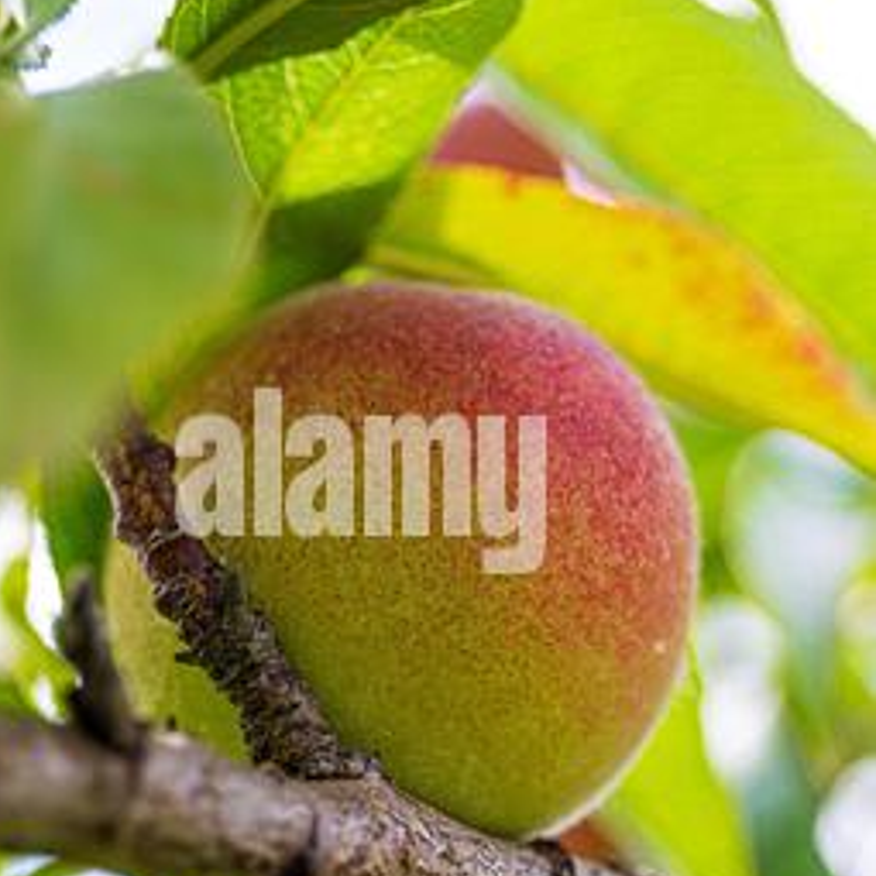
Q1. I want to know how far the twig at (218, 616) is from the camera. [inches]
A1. It's roughly 14.6 in from the lens.

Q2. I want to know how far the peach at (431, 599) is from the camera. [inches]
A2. It's roughly 14.7 in from the lens.

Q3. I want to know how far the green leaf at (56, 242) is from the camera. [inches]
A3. It's roughly 10.2 in from the lens.

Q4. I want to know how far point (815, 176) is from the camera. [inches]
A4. It's roughly 18.1 in from the lens.

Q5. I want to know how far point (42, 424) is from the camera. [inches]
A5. It's roughly 9.9 in from the lens.

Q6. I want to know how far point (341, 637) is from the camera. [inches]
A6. It's roughly 14.8 in from the lens.

